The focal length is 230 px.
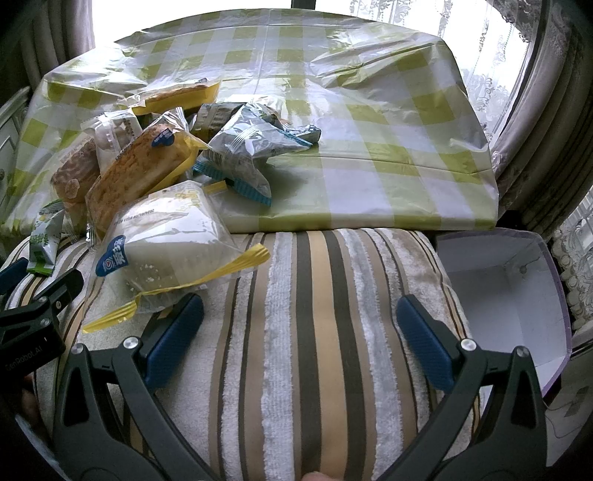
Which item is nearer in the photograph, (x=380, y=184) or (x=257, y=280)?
(x=257, y=280)

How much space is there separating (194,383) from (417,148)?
31.8 centimetres

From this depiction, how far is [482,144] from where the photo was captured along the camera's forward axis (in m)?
0.236

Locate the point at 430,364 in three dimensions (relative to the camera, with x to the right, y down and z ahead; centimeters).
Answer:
(5.1, 5.2, 6.7)

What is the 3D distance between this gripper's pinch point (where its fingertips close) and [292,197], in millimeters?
87

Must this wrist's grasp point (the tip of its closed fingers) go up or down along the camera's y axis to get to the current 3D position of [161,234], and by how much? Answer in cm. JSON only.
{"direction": "up", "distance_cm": 3.5}

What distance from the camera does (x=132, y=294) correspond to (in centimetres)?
9.2

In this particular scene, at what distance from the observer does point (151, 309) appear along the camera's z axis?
91 millimetres

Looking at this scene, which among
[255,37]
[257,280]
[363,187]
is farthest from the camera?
[255,37]

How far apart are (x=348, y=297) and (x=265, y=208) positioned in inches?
4.04

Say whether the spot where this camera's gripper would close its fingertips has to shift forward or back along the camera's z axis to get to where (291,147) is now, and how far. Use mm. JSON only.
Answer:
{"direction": "forward", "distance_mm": 51}

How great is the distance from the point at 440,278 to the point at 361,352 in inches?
3.24

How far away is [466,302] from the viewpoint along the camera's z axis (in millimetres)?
271

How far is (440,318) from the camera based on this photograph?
10.1 cm

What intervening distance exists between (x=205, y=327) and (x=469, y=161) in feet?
1.140

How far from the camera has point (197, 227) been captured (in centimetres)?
9.6

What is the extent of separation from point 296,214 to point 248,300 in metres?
0.091

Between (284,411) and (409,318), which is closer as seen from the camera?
(284,411)

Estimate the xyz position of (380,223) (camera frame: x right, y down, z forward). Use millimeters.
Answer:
(68, -6, 183)

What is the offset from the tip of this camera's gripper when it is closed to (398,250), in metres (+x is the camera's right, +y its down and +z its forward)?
(0.062, -0.024, 0.008)

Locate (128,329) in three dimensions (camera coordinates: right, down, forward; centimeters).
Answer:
(-9.4, 5.4, 9.0)

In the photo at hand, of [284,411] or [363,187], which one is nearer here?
[284,411]

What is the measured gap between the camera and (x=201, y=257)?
91mm

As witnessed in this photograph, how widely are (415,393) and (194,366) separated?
9.8cm

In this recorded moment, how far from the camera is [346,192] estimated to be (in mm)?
197

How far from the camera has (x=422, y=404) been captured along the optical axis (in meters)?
0.068

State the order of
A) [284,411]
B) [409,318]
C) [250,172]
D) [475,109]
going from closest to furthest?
[284,411]
[409,318]
[250,172]
[475,109]
